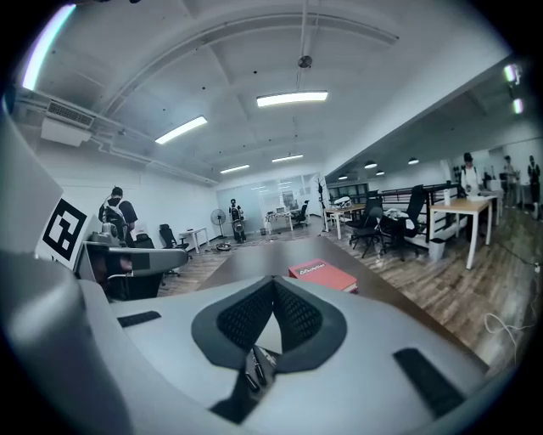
**Question:** Would you say the red book at x=321, y=275 sits under 0.86 m away from the camera? True or false?
**Answer:** True.

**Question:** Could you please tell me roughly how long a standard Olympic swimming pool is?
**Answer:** A standard Olympic swimming pool is 50 metres long.

**Question:** For this image, is the point at x=325, y=189 less than 3 m away from the camera? True or false?
**Answer:** False.

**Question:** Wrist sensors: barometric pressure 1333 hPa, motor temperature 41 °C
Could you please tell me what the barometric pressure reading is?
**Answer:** The barometric pressure reading is 1333 hPa.

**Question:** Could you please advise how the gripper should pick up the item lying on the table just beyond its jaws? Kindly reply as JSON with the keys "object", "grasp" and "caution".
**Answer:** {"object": "red book", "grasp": "close the jaws across its thickness at an edge, then lift slowly", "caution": "keep it closed and level so the cover and pages do not bend"}

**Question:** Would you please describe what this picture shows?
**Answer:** A wide-angle view from a gripper shows its dark jaws near a table, with a bright open-plan office of desks, chairs and a few people beyond.

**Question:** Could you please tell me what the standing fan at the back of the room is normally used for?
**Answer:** Moving air to cool people

**Question:** The point at x=341, y=250: more than 1.6 m from the lens or not? True or false?
**Answer:** False.

**Question:** Tell me the distance between the camera and the point at x=290, y=143. Round it. Reply in plain English.
**Answer:** Roughly 4.5 m.

